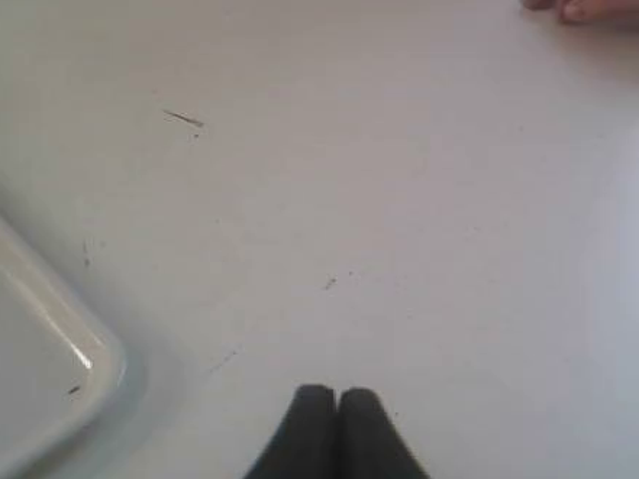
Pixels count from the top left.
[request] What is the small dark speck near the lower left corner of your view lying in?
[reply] The dark speck is lying in the pale tray.
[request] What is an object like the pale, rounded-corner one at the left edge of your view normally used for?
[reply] Holding or carrying things
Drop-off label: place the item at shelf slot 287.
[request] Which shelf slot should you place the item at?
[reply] Slot 287
[request] Any idea how far the tray located at (35, 361) is from point (67, 97)? Use a full sentence.
[reply] The tray located at (35, 361) and point (67, 97) sit about 22.5 cm from each other.
[request] please estimate depth for point (125, 452)
Use a full sentence.
[reply] Measured from the camera, point (125, 452) is 27.1 cm away.
[request] how much further is point (67, 97) than point (74, 369) from the cam
Use a full sentence.
[reply] Seen from the camera, point (67, 97) lies further off than point (74, 369) by about 17.2 cm.
[request] How far does the tray located at (35, 361) lie from the point of view of this shot? Use a full sentence.
[reply] Relative to the camera, the tray located at (35, 361) sits at a depth of 30.8 cm.
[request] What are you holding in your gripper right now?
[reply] Nothing
